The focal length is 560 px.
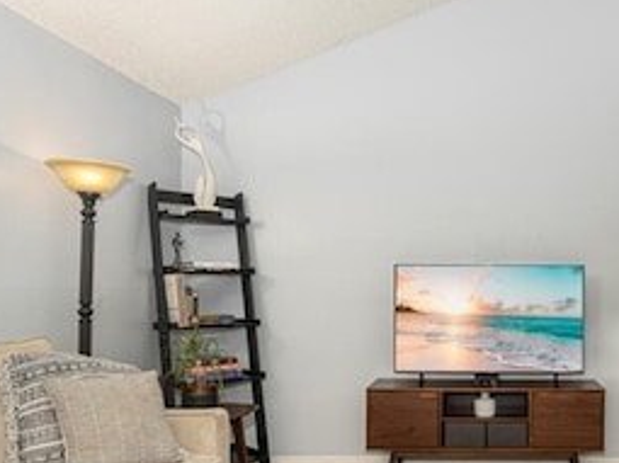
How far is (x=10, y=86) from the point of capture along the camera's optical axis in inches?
114

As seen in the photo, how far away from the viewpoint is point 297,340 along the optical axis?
3672 millimetres

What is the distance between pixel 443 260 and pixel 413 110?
96 centimetres

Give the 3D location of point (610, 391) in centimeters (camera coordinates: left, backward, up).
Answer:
(-185, -299, -98)

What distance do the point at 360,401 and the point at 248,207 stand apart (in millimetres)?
1407

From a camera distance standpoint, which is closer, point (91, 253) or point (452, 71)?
point (91, 253)

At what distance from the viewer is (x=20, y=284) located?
285 centimetres

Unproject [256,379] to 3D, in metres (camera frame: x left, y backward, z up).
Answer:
(0.26, -3.49, -0.90)

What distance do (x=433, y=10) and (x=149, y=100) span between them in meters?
1.76

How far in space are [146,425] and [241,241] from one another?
1522 millimetres

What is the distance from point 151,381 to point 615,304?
8.25 ft

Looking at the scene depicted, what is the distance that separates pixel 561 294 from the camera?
2928 mm

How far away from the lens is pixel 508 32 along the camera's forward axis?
3.45m

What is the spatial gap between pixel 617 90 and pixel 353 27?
1659 mm

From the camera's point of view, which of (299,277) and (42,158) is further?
(299,277)

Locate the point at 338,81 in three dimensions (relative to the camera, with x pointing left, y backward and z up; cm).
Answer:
(-25, -374, 92)

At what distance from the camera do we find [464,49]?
3520mm

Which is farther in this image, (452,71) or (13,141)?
(452,71)

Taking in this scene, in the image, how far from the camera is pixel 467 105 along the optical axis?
3.48 metres

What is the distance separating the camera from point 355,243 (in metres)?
3.61

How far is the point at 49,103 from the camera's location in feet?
10.1
